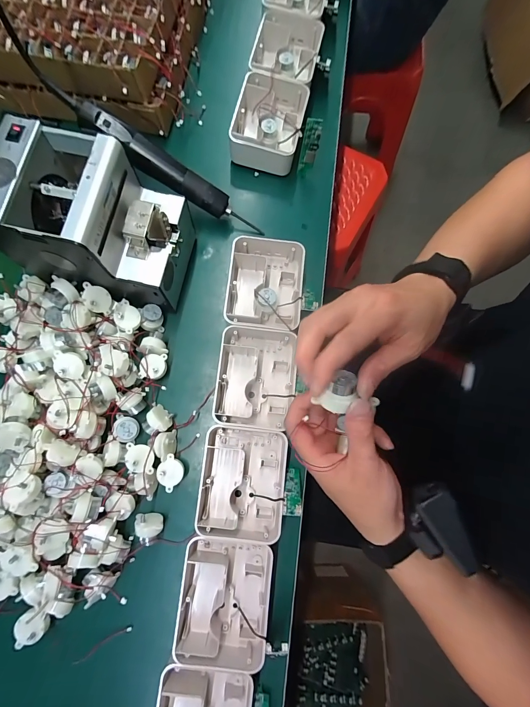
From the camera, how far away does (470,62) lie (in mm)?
1354

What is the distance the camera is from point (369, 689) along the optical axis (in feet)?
2.420

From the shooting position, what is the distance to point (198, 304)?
437mm

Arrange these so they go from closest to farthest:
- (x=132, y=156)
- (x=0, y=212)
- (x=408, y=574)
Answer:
(x=408, y=574) → (x=0, y=212) → (x=132, y=156)

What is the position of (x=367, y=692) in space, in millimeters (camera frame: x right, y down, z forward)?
(269, 899, 729)

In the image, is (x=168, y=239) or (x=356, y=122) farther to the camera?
(x=356, y=122)

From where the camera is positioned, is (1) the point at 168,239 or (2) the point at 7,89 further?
(2) the point at 7,89

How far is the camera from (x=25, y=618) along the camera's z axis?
30.5 cm

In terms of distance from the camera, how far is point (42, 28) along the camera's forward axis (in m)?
0.435

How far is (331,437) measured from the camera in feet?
0.950

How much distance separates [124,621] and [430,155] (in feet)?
5.678

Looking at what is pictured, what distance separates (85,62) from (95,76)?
15mm

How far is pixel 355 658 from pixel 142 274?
111.4 centimetres

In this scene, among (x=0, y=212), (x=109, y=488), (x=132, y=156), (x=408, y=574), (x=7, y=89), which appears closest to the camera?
(x=408, y=574)

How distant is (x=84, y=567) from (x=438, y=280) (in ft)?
1.552

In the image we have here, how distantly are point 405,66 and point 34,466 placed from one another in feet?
4.070

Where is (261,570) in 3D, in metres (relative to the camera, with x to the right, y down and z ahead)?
(-0.004, 0.264, 0.342)

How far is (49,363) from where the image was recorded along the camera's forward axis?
363mm

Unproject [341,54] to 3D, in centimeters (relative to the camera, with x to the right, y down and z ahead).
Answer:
(12.9, -50.4, 56.0)

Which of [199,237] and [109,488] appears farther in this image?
[199,237]

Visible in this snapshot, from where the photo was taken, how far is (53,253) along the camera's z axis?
1.053 feet

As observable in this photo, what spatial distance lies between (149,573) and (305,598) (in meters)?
0.635

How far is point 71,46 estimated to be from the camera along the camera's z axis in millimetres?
425
